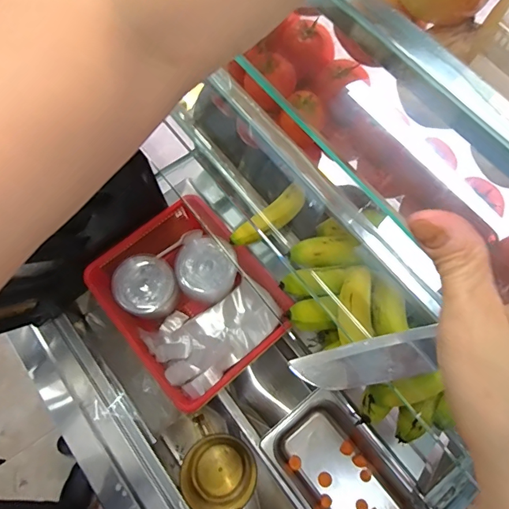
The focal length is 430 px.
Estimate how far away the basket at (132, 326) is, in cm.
85.1
